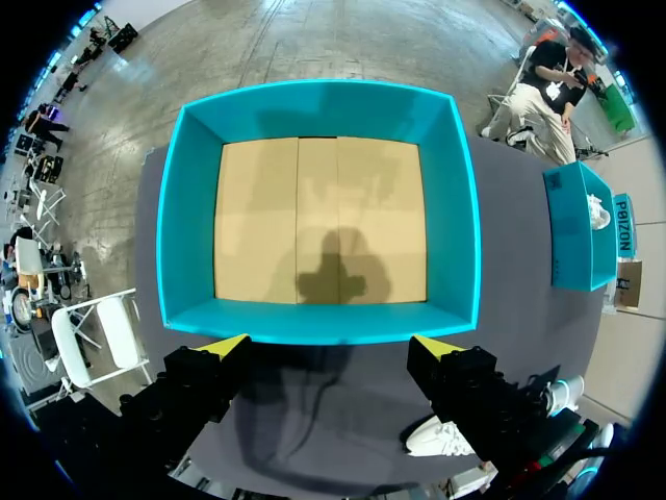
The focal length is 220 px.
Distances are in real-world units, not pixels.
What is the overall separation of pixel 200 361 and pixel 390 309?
0.273 metres

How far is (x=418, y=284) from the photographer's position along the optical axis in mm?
341

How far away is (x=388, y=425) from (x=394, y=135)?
0.555 meters

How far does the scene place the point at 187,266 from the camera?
0.262 m

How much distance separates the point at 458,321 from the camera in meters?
0.222

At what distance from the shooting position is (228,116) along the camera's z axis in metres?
0.251

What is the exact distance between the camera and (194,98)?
1.064m

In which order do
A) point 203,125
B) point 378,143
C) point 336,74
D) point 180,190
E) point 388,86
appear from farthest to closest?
point 336,74 > point 378,143 > point 203,125 > point 180,190 > point 388,86

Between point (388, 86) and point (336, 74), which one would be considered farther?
point (336, 74)

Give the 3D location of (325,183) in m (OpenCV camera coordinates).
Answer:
(-0.010, -0.114, 0.338)

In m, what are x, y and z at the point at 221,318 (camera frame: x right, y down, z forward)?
(-0.136, 0.077, 0.239)

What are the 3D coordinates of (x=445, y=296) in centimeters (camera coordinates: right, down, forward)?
(16.0, 5.7, 27.4)

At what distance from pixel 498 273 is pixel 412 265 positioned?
0.205m

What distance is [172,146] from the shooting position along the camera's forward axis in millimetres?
203

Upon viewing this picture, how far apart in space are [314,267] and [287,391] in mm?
237

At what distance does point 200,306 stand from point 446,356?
0.314 m

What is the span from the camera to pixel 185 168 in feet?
0.785

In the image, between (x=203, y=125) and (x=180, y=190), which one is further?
(x=203, y=125)

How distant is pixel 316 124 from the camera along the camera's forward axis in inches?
11.75

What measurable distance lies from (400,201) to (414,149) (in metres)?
0.106

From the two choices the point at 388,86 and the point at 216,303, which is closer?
the point at 388,86

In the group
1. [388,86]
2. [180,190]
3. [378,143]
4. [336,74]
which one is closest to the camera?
[388,86]

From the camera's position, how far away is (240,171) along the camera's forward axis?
1.102 feet
